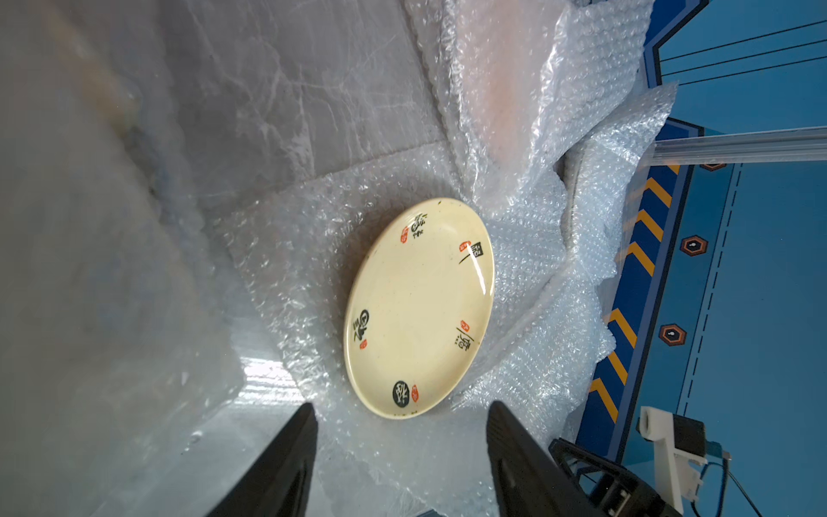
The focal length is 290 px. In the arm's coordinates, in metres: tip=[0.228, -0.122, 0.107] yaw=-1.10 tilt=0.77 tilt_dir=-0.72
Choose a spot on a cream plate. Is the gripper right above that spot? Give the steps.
Cream plate: pixel (418, 315)
Where the gripper would land: (293, 324)
Gap right in the picture ≈ 0.098 m
Gap up in the picture ≈ -0.024 m, after correcting for the viewing angle (in raw pixels, the point is above the landing spot)
Picture right, in the arm's axes = (cos(yaw), sin(yaw)) = (cos(-1.10), sin(-1.10)) = (0.454, -0.891)
Picture up, in the arm's axes = (-sin(yaw), cos(yaw)) = (0.891, 0.454)
Move = gap right * picture right + gap up * picture up = 0.098 * (0.454, -0.891) + (-0.024) * (0.891, 0.454) = (0.023, -0.098) m
Target = tip + move = (0.228, -0.122) + (0.023, -0.098) = (0.251, -0.220) m
Distance to move = sqrt(0.023^2 + (-0.098)^2) = 0.101 m
Lined up (within 0.02 m)? 0.101 >= 0.02, so no
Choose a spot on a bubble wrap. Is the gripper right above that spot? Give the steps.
Bubble wrap: pixel (532, 65)
Where the gripper would land: (293, 324)
Gap right in the picture ≈ 0.119 m
Gap up in the picture ≈ 0.132 m
Picture right, in the arm's axes = (cos(yaw), sin(yaw)) = (cos(-1.10), sin(-1.10)) = (0.454, -0.891)
Picture up, in the arm's axes = (-sin(yaw), cos(yaw)) = (0.891, 0.454)
Move = gap right * picture right + gap up * picture up = 0.119 * (0.454, -0.891) + 0.132 * (0.891, 0.454) = (0.172, -0.046) m
Target = tip + move = (0.228, -0.122) + (0.172, -0.046) = (0.400, -0.168) m
Distance to move = sqrt(0.172^2 + (-0.046)^2) = 0.178 m
Lined up (within 0.02 m)? 0.178 >= 0.02, so no
